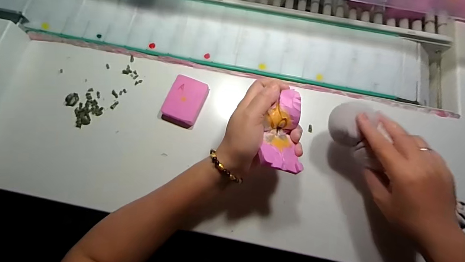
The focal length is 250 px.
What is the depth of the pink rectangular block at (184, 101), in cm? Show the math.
Endpoints: (194, 79), (174, 124)
Real size ≈ 7.9 cm
Size in pixels = √((194 - 174)² + (124 - 79)²) = 49 px
Depth = focal length × real size / size in pixels = 250 × 7.9 / 49 = 40.3 cm
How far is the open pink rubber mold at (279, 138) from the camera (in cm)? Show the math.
Endpoints: (285, 89), (288, 172)
Real size ≈ 10.0 cm
Size in pixels = √((288 - 285)² + (172 - 89)²) = 83 px
Depth = focal length × real size / size in pixels = 250 × 10.0 / 83 = 30.1 cm
